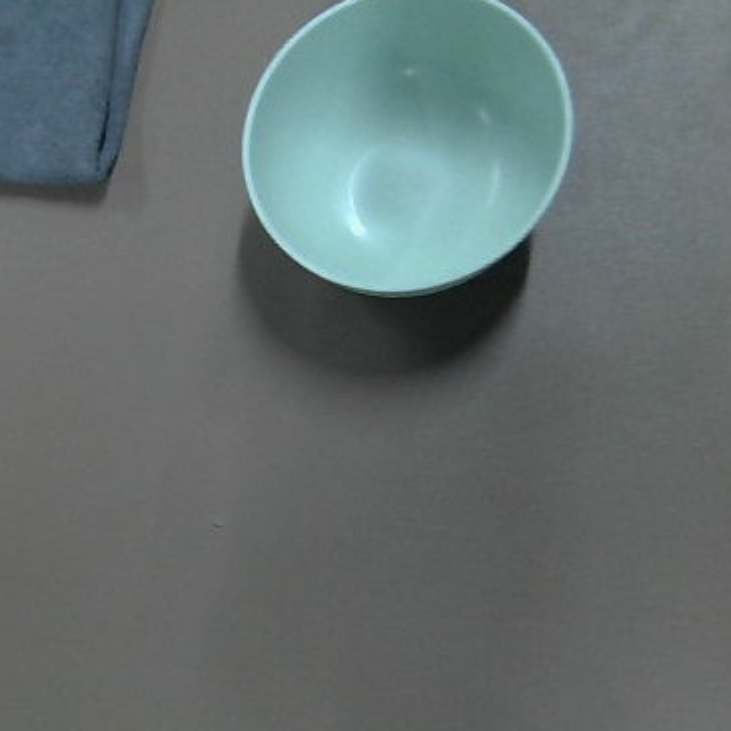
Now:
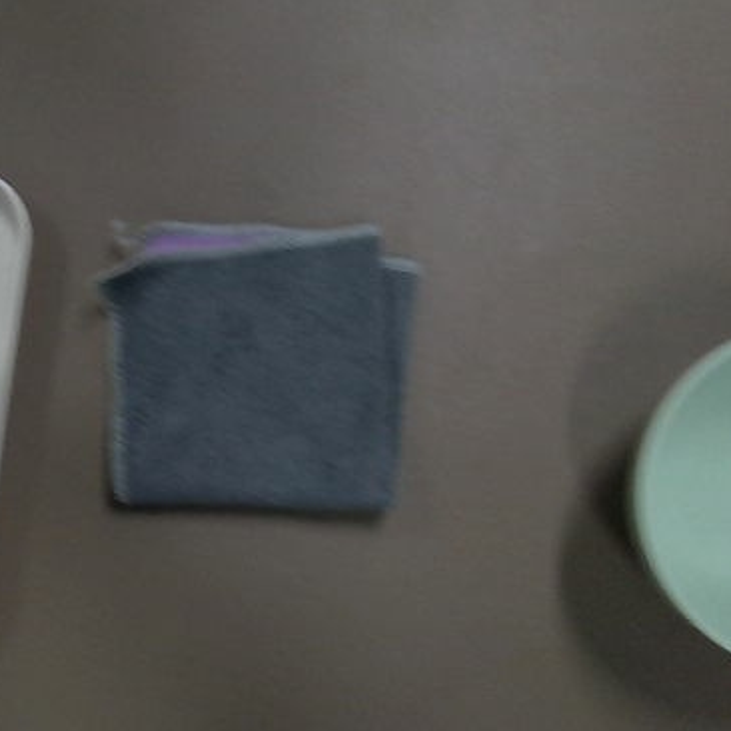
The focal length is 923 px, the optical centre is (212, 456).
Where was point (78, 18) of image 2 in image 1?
out of view
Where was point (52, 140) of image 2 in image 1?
out of view
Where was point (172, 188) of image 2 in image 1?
out of view
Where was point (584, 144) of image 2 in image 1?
out of view
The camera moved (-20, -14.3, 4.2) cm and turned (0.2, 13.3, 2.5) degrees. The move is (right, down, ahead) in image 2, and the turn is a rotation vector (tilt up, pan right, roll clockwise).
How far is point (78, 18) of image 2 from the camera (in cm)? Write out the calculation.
Match in image 1: out of view, so can't triangulate
Depth by eye ≈ 43.3 cm
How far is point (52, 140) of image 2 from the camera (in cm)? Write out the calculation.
Match in image 1: out of view, so can't triangulate
Depth by eye ≈ 42.8 cm
